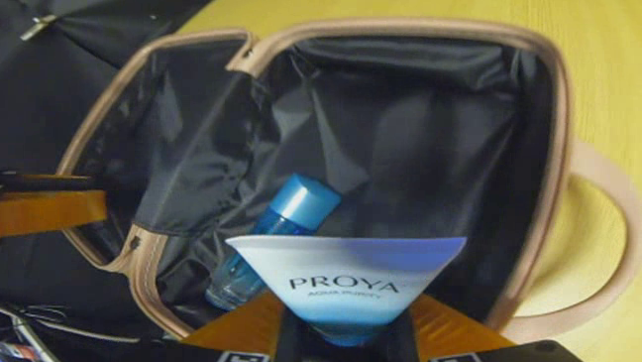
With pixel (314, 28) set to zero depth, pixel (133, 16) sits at 19 cm.
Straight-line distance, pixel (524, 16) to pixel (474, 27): 18 cm.
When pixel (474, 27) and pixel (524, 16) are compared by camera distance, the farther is pixel (524, 16).
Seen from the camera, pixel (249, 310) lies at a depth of 12 cm.
